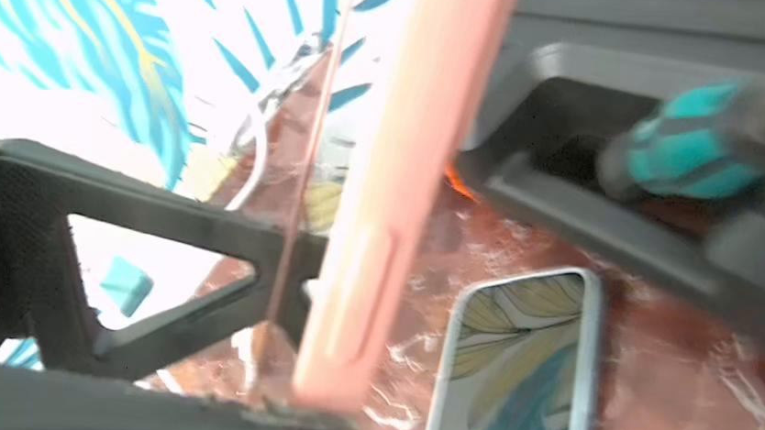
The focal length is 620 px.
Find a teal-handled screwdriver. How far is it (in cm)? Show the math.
Pixel: (721, 136)
Endpoints: (679, 95), (715, 198)
Apparent size = √((715 - 679)² + (198 - 95)²) = 109 px
Physical size ≈ 2.8 cm
Depth = focal length · physical size / apparent size = 620 · 2.8 / 109 = 15.9 cm
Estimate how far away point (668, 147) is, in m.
0.17
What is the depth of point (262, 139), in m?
0.63
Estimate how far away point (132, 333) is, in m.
0.17
